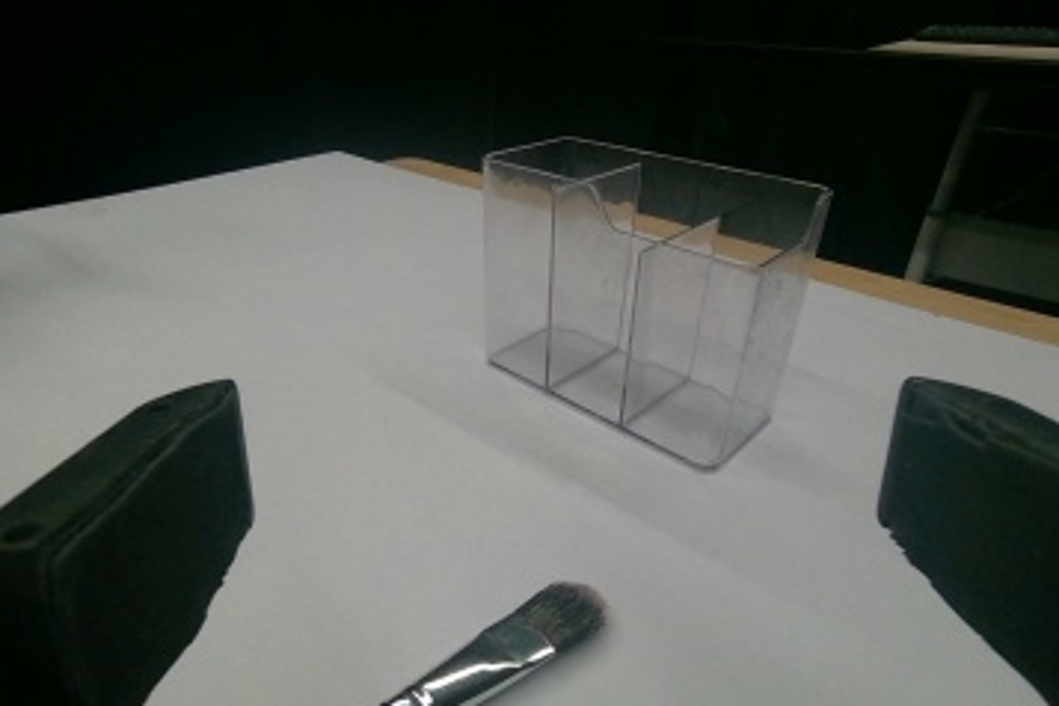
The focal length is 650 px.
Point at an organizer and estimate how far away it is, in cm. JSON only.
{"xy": [651, 247], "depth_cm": 22.7}
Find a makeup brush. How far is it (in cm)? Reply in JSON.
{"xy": [559, 618], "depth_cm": 18.4}
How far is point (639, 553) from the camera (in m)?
0.216
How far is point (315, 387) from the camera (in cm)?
30.4
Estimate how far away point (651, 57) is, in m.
1.211
